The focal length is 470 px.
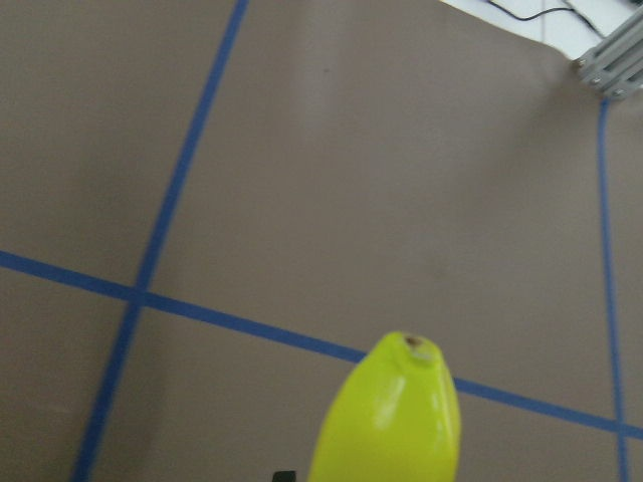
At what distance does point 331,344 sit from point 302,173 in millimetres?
140

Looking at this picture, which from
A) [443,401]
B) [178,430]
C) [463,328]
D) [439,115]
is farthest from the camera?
[439,115]

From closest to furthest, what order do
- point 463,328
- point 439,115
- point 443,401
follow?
point 443,401
point 463,328
point 439,115

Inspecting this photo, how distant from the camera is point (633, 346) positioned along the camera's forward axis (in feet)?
1.314

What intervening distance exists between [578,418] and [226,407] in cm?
27.4

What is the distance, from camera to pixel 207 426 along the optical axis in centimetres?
30.9

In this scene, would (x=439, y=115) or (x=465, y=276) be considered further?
(x=439, y=115)

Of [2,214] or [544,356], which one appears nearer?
[2,214]

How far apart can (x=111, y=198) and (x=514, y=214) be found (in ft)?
1.100

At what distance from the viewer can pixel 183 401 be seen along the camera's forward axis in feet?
1.019

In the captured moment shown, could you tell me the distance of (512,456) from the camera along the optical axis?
0.347m

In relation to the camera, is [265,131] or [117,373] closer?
[117,373]

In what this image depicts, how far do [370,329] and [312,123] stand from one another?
18.1 cm

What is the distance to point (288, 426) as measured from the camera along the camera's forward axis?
12.58 inches

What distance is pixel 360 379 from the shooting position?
5.89 inches

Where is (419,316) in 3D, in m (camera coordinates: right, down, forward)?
(0.077, 0.058, 0.366)

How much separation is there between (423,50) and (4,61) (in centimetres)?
35.9

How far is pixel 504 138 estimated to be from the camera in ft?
1.448

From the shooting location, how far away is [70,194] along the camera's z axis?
0.337 m

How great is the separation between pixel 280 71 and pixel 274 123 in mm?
52

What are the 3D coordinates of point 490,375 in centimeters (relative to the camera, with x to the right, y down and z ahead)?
(13.2, 10.3, 36.4)

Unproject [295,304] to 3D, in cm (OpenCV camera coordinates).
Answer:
(-1.9, 4.6, 34.8)

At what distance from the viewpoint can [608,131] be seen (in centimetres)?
47.4
